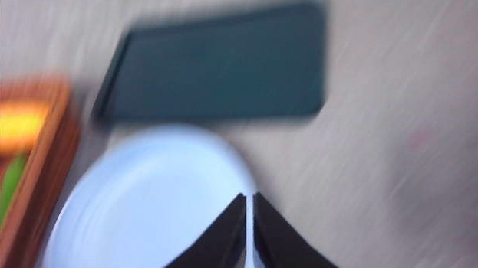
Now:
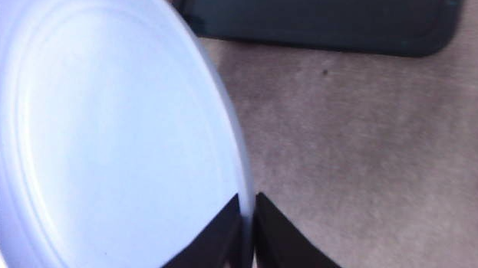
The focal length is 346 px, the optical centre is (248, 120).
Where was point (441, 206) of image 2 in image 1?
[340, 238]
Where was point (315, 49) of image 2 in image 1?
[222, 124]
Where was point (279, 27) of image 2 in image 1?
[191, 110]
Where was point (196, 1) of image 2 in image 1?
[118, 99]
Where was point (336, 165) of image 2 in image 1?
hidden
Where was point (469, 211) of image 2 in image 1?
[363, 237]
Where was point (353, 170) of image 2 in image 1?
hidden
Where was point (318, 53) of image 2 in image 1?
[225, 127]
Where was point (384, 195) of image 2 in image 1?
hidden
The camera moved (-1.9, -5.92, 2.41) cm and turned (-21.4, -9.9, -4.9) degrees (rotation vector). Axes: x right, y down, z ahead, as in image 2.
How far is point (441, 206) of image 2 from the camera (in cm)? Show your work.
In image 1: (340, 238)
Lens distortion: small
Corrected for the turn = (340, 238) rotated by (21.4, 9.9, 4.9) degrees = (395, 117)
Shift in y = 117 - 206 = -89 px
Pixels from centre = 117 - 120 = -3 px
Depth = (focal length * move down - pixels from centre * move ahead) / shift = (346 * (-5.92) - (-3) * 2.41) / (-89) = (-2048.32 - (-7.23)) / (-89) = -2041.09 / (-89) = 22.9 cm
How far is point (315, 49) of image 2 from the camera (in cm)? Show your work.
In image 1: (222, 124)
Lens distortion: small
Corrected for the turn = (222, 124) rotated by (21.4, 9.9, 4.9) degrees = (288, -11)
Shift in y = -11 - 49 = -60 px
Pixels from centre = -11 - 120 = -131 px
Depth = (focal length * move down - pixels from centre * move ahead) / shift = (346 * (-5.92) - (-131) * 2.41) / (-60) = (-2048.32 - (-315.71)) / (-60) = -1732.61 / (-60) = 28.9 cm
